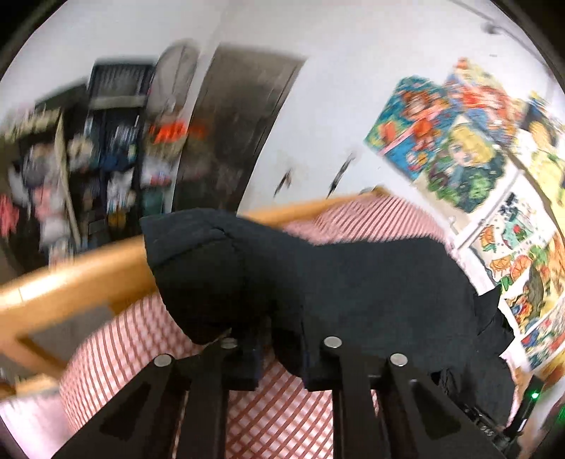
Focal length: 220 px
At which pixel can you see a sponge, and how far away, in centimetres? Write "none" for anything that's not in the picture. none
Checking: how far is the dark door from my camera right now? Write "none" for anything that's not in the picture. Approx. 118.1 cm
